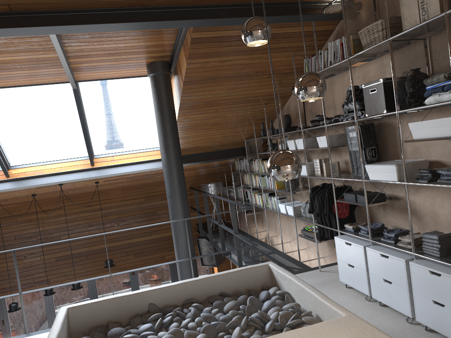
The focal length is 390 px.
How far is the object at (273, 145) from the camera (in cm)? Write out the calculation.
Edge pixels: (270, 137), (273, 151)
Physical span ≈ 21.9 cm
Span in pixels = √((273 − 270)² + (151 − 137)²) = 14 px
Distance = focal length × physical span / span in pixels = 390 × 21.9 / 14 = 610.1 cm
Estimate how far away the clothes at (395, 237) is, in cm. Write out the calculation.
Edge pixels: (384, 236), (409, 234)
Physical span ≈ 23.5 cm
Span in pixels = √((409 − 384)² + (236 − 234)²) = 25 px
Distance = focal length × physical span / span in pixels = 390 × 23.5 / 25 = 366.6 cm
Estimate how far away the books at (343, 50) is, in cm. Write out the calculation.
Edge pixels: (340, 38), (343, 60)
Physical span ≈ 22.1 cm
Span in pixels = √((343 − 340)² + (60 − 38)²) = 22 px
Distance = focal length × physical span / span in pixels = 390 × 22.1 / 22 = 391.8 cm
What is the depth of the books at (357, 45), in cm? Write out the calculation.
Edge pixels: (352, 34), (355, 54)
Physical span ≈ 18.8 cm
Span in pixels = √((355 − 352)² + (54 − 34)²) = 20 px
Distance = focal length × physical span / span in pixels = 390 × 18.8 / 20 = 366.6 cm
